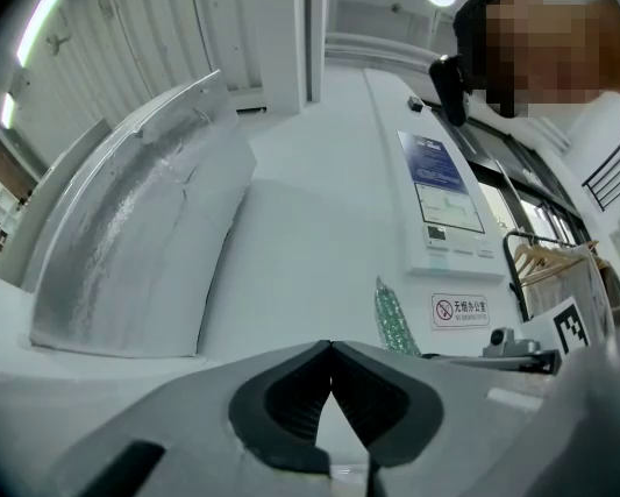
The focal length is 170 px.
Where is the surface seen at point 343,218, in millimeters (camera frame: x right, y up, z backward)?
(116, 106, -596)

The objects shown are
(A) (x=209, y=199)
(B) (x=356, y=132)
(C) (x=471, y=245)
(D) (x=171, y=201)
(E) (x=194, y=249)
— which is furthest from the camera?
(B) (x=356, y=132)

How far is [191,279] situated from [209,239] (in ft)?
0.383

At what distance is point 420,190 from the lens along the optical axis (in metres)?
0.608

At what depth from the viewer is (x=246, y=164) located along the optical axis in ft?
1.884

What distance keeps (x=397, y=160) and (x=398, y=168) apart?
0.065 meters

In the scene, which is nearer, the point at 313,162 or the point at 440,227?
the point at 440,227

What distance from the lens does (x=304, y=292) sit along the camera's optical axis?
48.1 centimetres

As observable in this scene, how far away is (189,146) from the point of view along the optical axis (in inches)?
12.86

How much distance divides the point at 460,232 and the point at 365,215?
0.360 m

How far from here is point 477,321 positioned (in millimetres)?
397

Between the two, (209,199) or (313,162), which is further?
(313,162)

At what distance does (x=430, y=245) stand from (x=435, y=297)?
0.169m

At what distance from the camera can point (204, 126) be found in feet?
1.166

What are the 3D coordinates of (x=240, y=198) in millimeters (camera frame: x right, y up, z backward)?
(-234, 167, -566)

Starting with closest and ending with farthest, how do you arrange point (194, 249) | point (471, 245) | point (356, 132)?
point (194, 249) → point (471, 245) → point (356, 132)

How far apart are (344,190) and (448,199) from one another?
1.429 feet

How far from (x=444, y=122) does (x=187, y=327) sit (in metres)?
3.714

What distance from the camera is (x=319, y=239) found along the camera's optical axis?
0.561 m

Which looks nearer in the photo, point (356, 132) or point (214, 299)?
point (214, 299)

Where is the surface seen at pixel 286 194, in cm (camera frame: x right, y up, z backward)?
(-9.0, 20.4, -65.8)

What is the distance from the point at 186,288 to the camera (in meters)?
0.354

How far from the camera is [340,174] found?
705mm
